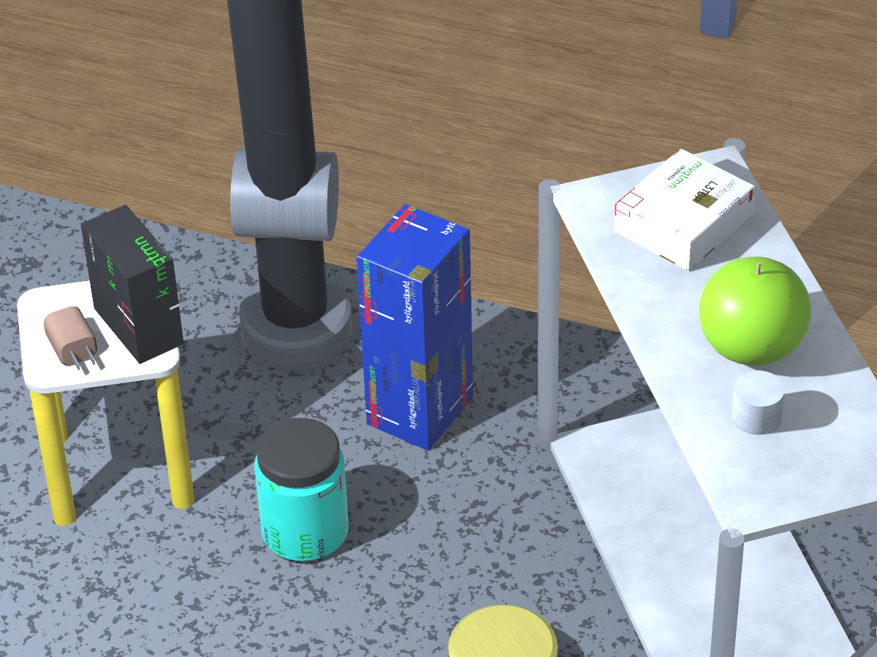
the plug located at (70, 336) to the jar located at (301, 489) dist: 0.22 meters.
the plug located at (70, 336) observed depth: 2.08 meters.
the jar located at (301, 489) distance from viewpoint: 2.11 meters.
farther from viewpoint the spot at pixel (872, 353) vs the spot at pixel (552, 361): The spot at pixel (872, 353).
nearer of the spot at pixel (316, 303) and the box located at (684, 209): The box located at (684, 209).
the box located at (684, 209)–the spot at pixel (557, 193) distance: 0.11 meters.
